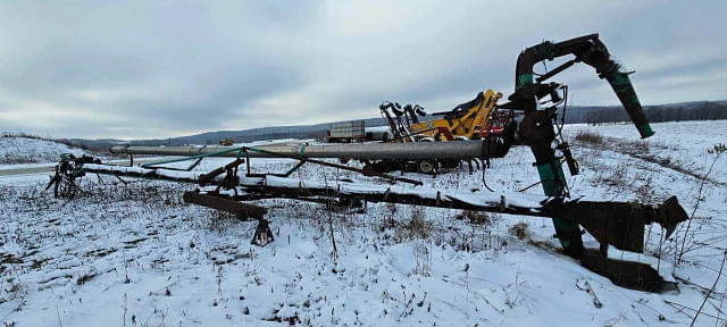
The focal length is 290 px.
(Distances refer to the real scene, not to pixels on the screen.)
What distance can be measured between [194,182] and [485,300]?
16.4 feet

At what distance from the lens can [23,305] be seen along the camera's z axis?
2.41 metres

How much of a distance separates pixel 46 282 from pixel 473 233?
4793mm

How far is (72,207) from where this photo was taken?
618cm

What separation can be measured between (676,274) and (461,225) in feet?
7.78

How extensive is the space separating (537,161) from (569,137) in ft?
87.0

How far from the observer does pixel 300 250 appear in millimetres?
3508

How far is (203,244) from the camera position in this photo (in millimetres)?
3754

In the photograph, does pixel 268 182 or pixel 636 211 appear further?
pixel 268 182

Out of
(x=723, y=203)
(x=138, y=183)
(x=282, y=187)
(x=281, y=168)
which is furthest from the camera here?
(x=281, y=168)

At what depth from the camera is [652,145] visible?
17000 millimetres

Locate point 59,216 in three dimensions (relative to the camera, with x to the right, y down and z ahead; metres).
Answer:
(-5.71, 0.99, 5.46)

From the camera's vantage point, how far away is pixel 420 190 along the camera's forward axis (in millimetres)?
3961

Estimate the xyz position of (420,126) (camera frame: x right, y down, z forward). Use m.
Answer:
(2.47, -1.59, 12.54)

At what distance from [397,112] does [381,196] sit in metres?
8.53

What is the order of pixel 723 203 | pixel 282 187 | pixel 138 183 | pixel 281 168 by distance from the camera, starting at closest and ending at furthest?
pixel 282 187
pixel 723 203
pixel 138 183
pixel 281 168

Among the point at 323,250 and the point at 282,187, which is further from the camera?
the point at 282,187

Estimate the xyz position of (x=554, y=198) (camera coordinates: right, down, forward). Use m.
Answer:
(2.09, 0.38, 3.17)

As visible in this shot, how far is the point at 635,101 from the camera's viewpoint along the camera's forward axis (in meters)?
3.32

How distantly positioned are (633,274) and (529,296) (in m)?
1.17

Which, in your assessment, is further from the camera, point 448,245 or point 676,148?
point 676,148

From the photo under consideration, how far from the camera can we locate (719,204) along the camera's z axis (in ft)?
18.9

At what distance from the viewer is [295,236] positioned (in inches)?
156
